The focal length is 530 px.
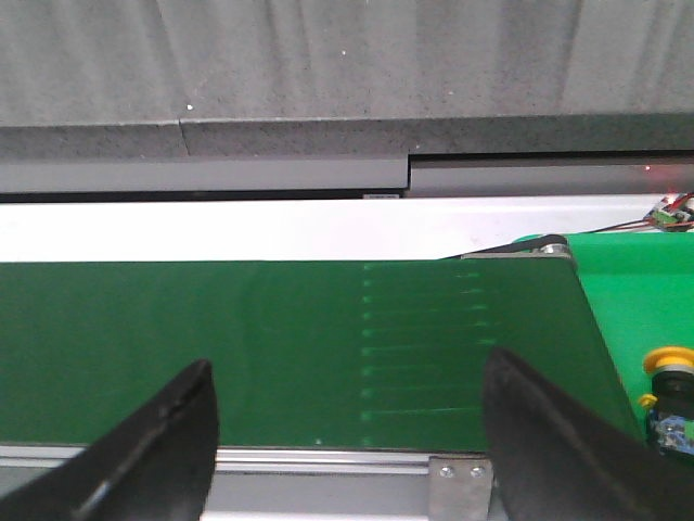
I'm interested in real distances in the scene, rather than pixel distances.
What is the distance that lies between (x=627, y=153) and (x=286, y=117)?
1.108ft

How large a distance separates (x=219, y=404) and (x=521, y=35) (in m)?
0.558

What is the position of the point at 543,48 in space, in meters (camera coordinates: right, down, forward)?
(0.226, -0.225, 0.606)

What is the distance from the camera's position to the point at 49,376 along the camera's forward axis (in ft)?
1.071

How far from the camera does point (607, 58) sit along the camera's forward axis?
1.891ft

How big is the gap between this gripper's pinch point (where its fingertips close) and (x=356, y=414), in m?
0.188

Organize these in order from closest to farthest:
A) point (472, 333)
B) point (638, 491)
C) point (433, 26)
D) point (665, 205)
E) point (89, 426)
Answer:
point (638, 491)
point (89, 426)
point (472, 333)
point (665, 205)
point (433, 26)

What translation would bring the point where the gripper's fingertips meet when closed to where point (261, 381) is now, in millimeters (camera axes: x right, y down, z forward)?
(-51, 47, 198)

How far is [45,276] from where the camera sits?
394 millimetres

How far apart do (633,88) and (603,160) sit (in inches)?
2.80

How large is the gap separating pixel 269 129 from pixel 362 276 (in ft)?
0.681

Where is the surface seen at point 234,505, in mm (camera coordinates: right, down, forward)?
(-67, 159, 334)

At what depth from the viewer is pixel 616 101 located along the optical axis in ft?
1.640

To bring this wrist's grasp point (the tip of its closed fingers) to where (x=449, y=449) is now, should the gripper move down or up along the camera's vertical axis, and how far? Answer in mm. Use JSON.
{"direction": "down", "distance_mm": 72}

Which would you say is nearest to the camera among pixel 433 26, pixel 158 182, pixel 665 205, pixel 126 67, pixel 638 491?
pixel 638 491

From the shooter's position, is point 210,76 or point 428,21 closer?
point 210,76

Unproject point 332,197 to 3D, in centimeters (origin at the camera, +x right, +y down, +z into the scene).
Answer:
(-1.2, -5.5, 57.7)

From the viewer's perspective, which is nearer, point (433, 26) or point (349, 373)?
point (349, 373)

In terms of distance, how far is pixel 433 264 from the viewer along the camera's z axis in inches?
14.97

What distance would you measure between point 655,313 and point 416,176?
0.816 feet

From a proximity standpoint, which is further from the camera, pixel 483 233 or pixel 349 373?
pixel 483 233

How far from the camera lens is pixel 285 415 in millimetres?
297

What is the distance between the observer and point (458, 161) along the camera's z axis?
55.8 cm

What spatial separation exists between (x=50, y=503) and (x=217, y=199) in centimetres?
53.5

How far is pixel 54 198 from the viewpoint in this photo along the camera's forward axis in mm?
593

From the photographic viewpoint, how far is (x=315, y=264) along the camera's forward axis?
0.387 metres

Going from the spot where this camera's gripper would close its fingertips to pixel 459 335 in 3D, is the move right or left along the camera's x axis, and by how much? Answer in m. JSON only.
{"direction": "right", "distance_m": 0.069}
